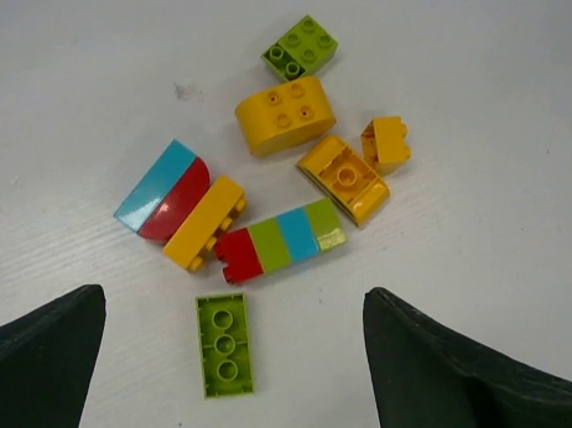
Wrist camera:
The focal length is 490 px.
the spot at column 212, row 389 z distance from camera	294 mm
the spot at column 452, row 213 z distance from camera	354 mm
the spot at column 45, row 245 z distance from camera	314 mm
the spot at column 404, row 363 z distance from camera	109 mm
the spot at column 296, row 262 z distance from camera	303 mm
